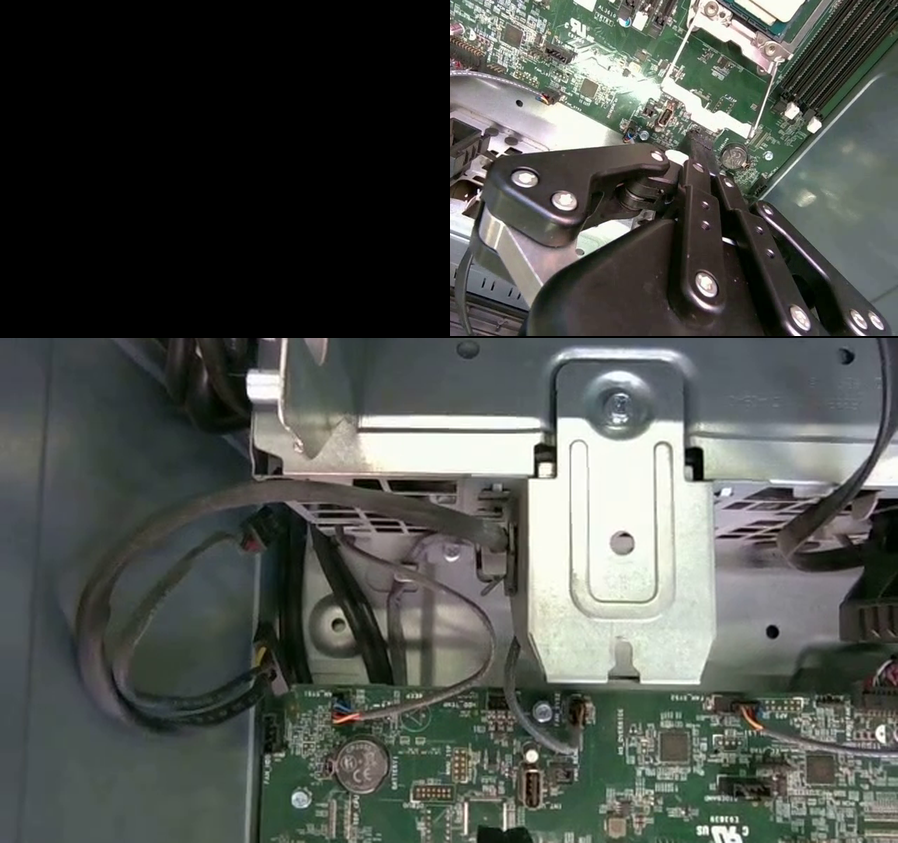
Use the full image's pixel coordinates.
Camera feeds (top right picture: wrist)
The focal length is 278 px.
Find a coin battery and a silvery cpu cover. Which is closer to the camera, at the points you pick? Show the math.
Coin battery: at (733, 156), depth ≈ 22.0 cm
Silvery cpu cover: at (747, 36), depth ≈ 17.5 cm
Compare the depths: 17.5 < 22.0
Closer: silvery cpu cover
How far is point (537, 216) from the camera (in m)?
0.065
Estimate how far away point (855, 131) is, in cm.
17.8
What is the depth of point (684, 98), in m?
0.153
